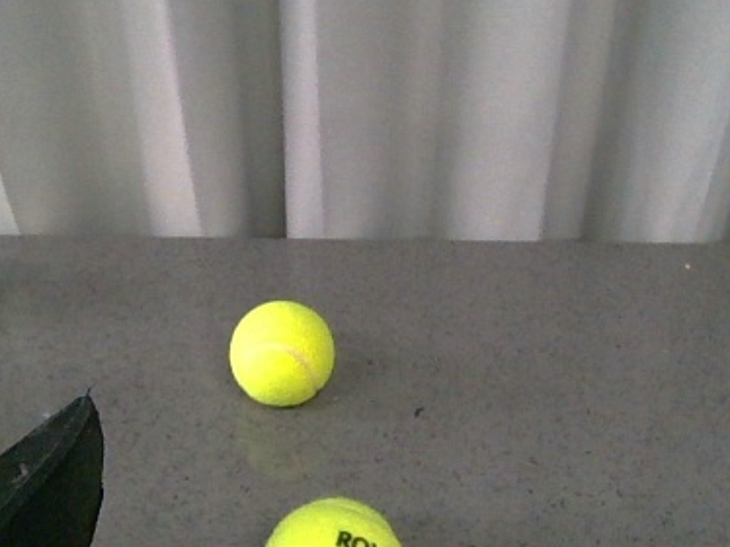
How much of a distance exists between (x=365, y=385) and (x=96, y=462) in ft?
1.44

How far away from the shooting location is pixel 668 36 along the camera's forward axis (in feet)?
2.08

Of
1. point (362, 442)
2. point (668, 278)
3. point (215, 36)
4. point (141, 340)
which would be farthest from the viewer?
point (668, 278)

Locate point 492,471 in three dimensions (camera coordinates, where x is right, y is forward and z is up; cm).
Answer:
(7.6, 47.0, -11.8)

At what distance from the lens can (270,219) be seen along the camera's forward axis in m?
0.74

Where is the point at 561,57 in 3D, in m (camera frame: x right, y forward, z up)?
(0.156, 0.616, 0.172)

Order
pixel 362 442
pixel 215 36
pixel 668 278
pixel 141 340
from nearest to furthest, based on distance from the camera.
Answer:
pixel 362 442 → pixel 141 340 → pixel 215 36 → pixel 668 278

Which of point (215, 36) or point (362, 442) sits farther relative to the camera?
point (215, 36)

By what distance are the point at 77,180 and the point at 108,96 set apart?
91mm

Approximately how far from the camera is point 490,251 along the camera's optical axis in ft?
2.31

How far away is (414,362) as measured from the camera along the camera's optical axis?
55.9 cm

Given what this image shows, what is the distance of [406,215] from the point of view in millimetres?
742

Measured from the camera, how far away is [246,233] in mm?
745

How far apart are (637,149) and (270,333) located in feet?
1.31

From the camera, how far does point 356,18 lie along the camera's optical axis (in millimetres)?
607

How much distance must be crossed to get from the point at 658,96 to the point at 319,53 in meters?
0.29

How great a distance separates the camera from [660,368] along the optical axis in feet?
1.84

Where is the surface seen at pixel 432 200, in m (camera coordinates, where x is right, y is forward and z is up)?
(0.063, 0.735, 0.070)

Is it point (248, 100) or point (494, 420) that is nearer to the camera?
point (494, 420)

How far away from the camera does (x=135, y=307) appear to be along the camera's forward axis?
2.010 feet

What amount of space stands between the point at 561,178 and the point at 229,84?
30.8 centimetres

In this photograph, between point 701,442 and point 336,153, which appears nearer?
point 701,442

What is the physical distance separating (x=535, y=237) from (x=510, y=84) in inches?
6.07
